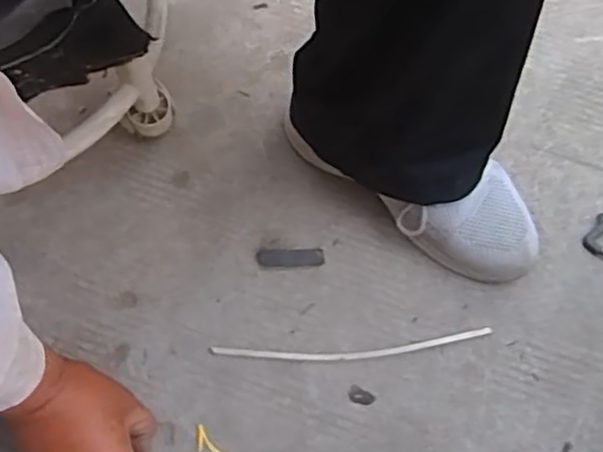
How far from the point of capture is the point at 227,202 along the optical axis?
1.921 feet

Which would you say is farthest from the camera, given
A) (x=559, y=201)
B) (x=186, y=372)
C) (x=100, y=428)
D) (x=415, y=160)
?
(x=559, y=201)

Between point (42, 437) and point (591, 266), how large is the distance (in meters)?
0.456

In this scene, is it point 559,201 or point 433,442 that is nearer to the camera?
point 433,442

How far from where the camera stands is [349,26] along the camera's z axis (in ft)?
1.356

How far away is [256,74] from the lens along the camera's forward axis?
63.9 cm

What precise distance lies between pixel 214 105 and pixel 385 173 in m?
0.217

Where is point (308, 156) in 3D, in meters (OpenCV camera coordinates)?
(0.006, -0.063, 0.601)

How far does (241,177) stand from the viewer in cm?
59.8

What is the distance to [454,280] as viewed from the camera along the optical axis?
1.835 ft

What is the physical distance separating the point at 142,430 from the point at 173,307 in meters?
0.110

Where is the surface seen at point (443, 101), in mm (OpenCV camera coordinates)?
(90, -78, 422)

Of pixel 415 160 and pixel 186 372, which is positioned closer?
pixel 415 160

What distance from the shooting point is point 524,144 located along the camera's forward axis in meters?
0.617

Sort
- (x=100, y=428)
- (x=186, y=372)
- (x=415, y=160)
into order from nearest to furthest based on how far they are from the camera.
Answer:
(x=100, y=428)
(x=415, y=160)
(x=186, y=372)

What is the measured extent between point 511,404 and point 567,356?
0.063 m

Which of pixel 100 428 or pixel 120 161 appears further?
pixel 120 161

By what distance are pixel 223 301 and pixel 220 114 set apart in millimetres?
185

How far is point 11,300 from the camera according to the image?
1.204 feet

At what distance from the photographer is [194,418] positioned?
0.510 meters

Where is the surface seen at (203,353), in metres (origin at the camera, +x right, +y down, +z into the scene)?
(-0.080, 0.104, 0.529)

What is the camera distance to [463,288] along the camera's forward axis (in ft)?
1.831

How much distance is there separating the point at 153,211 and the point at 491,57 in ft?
1.029
